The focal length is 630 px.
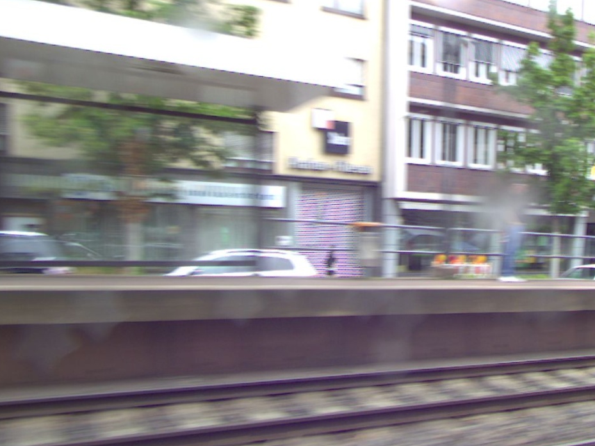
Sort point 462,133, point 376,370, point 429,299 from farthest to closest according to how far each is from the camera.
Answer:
1. point 462,133
2. point 429,299
3. point 376,370

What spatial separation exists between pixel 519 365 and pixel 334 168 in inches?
566

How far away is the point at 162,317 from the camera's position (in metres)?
7.82

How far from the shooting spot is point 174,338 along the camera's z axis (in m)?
7.84

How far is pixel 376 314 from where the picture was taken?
8985 mm

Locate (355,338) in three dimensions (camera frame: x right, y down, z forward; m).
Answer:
(0.82, 1.56, 8.80)

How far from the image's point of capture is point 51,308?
6.76 metres

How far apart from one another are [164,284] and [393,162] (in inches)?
617

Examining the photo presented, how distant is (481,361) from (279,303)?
276cm

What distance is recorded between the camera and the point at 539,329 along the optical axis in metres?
10.2

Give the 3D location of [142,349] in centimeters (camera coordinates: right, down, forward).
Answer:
(-181, 145, 770)

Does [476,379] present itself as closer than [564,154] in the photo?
Yes

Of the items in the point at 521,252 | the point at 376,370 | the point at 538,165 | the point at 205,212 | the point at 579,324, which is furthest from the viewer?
the point at 538,165

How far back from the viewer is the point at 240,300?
24.7 ft

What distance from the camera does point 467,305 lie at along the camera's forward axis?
9584 millimetres

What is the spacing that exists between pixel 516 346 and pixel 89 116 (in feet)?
33.8

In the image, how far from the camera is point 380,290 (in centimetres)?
821

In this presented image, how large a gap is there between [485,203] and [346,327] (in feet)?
52.9

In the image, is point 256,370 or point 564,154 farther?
point 564,154

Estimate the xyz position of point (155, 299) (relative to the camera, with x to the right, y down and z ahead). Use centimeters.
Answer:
(-152, 81, 710)

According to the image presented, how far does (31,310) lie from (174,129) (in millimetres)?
10595

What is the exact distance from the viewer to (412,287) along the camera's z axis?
330 inches
